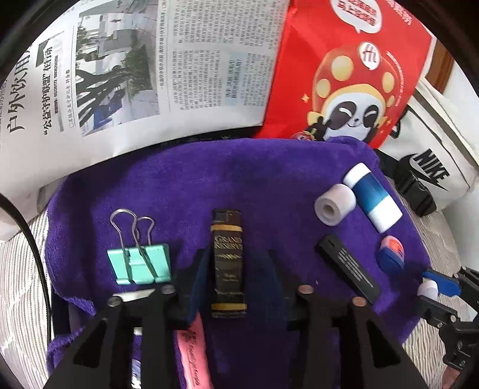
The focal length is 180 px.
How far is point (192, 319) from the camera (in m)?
0.067
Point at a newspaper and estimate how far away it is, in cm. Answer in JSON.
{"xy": [117, 77], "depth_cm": 8.0}
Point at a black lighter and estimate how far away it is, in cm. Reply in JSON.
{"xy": [228, 304], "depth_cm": 10.3}
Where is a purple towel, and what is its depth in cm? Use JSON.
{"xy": [273, 180], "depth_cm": 17.1}
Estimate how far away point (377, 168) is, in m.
0.173
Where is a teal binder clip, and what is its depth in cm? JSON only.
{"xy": [140, 265], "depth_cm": 10.3}
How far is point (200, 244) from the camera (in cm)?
13.1
